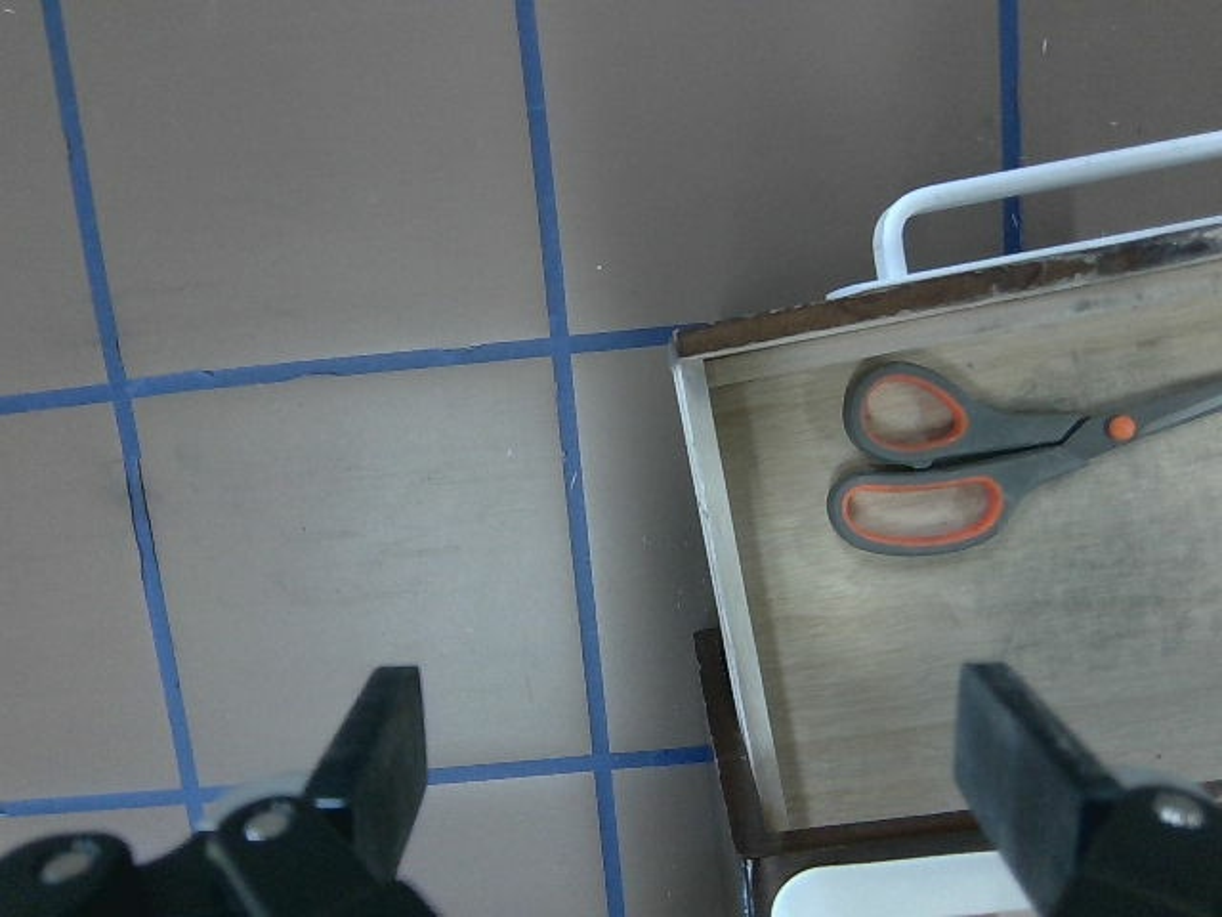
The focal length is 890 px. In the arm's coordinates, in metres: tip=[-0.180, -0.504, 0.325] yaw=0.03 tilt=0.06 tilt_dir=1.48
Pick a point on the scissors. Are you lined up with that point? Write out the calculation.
Scissors: at (974, 457)
Spot straight below the gripper: (657, 440)
Offset right in the image ~ 0.124 m
Offset up in the image ~ 0.007 m
Image right, in the arm's axes = (cos(yaw), sin(yaw)) = (cos(0.03), sin(0.03)) = (1.000, 0.030)
Image up, in the arm's axes = (-sin(yaw), cos(yaw)) = (-0.030, 1.000)
Move = offset right * image right + offset up * image up = 0.124 * (1.000, 0.030) + 0.007 * (-0.030, 1.000) = (0.124, 0.011) m
New position = tip + move = (-0.180, -0.504) + (0.124, 0.011) = (-0.056, -0.493) m
Length of the move = sqrt(0.124**2 + 0.011**2) = 0.124 m
Lined up (within 0.02 m)? 0.124 >= 0.02, so no
